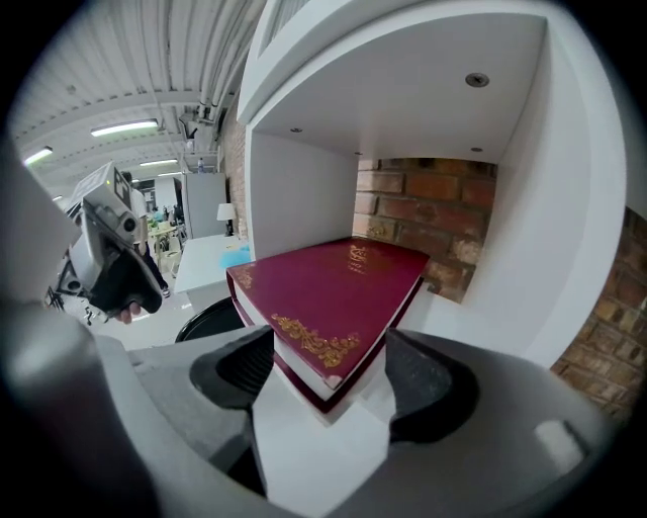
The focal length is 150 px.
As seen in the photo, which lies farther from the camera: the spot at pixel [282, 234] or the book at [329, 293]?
Probably the spot at pixel [282, 234].
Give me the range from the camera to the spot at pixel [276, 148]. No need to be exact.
It's 182 mm away.
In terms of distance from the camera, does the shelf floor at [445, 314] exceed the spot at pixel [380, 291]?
yes
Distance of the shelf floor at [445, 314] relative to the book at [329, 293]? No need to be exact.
Looks like 202 mm.
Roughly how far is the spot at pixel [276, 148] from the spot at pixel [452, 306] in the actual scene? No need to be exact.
Roughly 363 mm in a straight line.
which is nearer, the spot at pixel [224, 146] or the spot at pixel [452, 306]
The spot at pixel [452, 306] sits closer.
